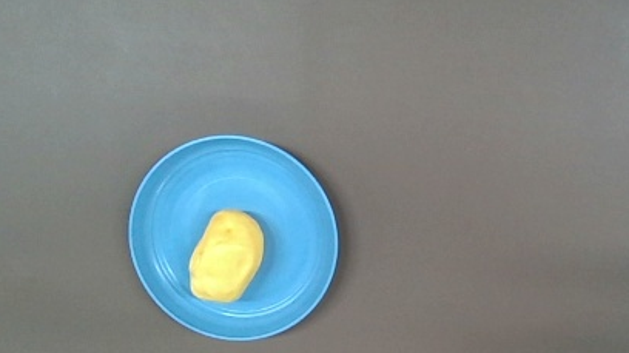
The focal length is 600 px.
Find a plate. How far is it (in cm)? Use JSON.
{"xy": [165, 219], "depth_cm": 58.1}
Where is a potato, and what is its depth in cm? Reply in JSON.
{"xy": [228, 256], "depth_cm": 54.8}
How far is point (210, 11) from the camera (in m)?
0.543
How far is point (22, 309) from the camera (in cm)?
61.0
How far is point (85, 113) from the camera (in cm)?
56.5
